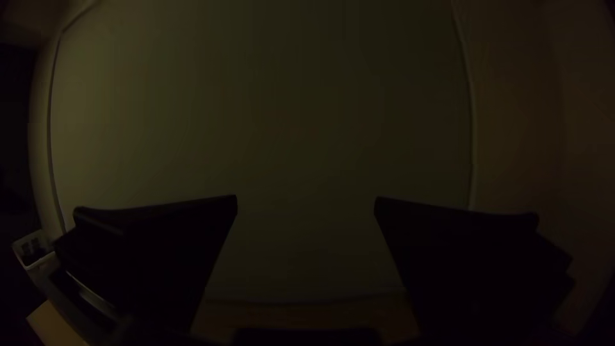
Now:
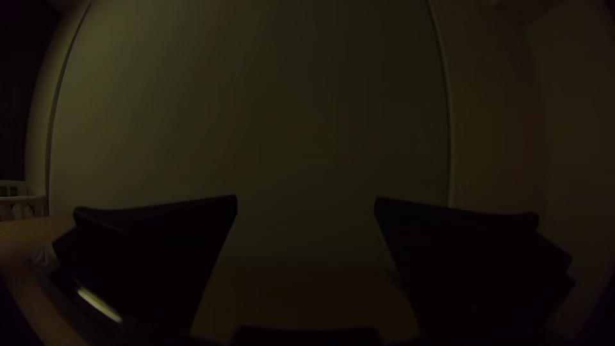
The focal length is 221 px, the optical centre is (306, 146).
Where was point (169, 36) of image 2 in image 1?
[141, 70]
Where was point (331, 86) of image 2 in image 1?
[342, 115]
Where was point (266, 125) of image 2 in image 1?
[272, 174]
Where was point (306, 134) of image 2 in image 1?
[318, 178]
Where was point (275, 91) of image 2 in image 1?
[276, 131]
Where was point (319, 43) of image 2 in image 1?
[321, 58]
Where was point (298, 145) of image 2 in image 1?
[311, 191]
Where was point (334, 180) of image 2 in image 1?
[352, 221]
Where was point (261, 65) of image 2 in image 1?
[253, 98]
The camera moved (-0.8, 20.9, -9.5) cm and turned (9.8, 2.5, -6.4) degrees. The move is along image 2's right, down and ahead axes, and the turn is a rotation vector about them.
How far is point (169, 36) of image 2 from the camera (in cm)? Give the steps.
In image 1: (141, 70)
Lens distortion: too large to triangulate
Estimated depth ≈ 63.8 cm
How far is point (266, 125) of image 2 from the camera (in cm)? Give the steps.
In image 1: (272, 174)
Lens distortion: small
Corrected for the turn = (272, 174) rotated by (-9.8, -2.5, 6.4) degrees = (255, 209)
Parallax in y = 209 - 125 = 84 px
Pixels from centre = 209 - 146 = 63 px
Depth = (focal length · move down - pixels from centre · move ahead) / parallax = (221 · 20.9 - 63 · (-9.5)) / 84 = (4618.9 - (-598.5)) / 84 = 5217.4 / 84 = 62.1 cm
